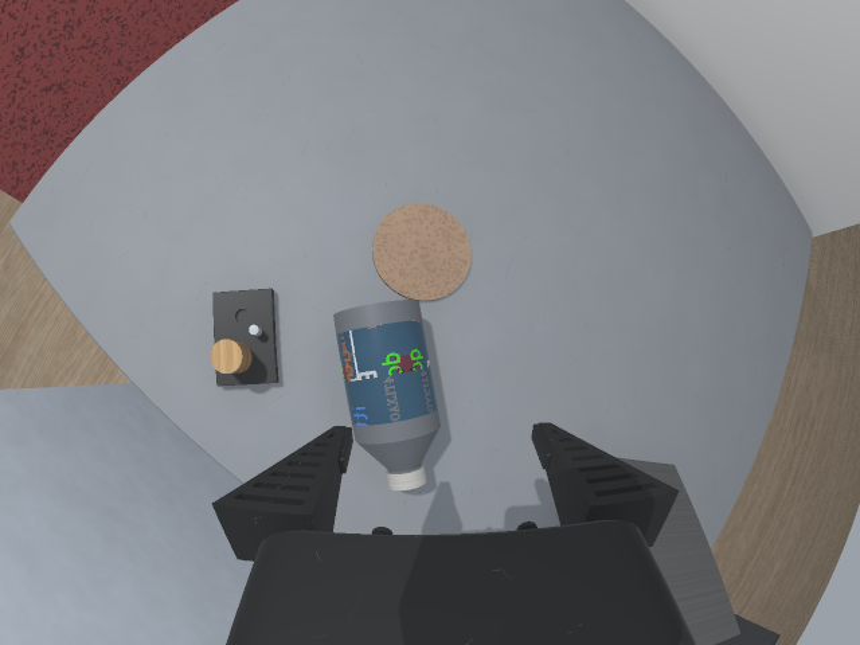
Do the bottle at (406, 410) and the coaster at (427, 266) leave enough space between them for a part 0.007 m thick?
yes
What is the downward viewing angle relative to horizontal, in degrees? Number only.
75
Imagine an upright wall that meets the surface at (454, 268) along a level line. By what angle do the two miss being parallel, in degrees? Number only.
90
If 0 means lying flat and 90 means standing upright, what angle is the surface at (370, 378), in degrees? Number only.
29
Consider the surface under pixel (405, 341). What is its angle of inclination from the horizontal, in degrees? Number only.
22
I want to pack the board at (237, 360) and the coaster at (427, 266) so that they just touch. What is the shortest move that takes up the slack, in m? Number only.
0.088
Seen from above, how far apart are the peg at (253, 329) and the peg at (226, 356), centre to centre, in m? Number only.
0.027
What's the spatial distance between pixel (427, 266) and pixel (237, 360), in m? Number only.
0.177
